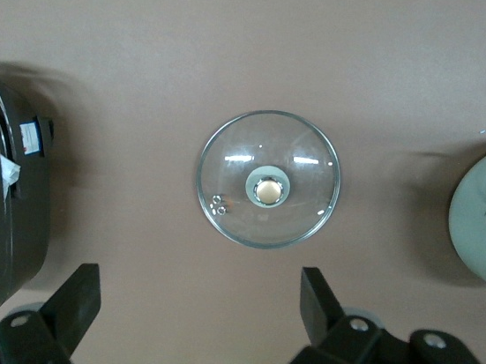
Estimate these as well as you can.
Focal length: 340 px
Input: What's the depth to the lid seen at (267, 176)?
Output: 54.0 centimeters
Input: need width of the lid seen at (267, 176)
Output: 24.2 centimeters
